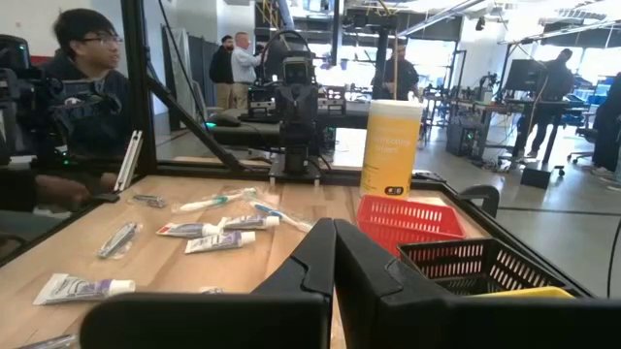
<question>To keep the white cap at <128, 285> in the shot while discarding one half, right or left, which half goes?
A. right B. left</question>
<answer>A</answer>
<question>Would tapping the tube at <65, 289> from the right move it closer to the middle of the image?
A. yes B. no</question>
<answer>B</answer>
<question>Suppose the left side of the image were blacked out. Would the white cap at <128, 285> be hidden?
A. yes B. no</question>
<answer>A</answer>
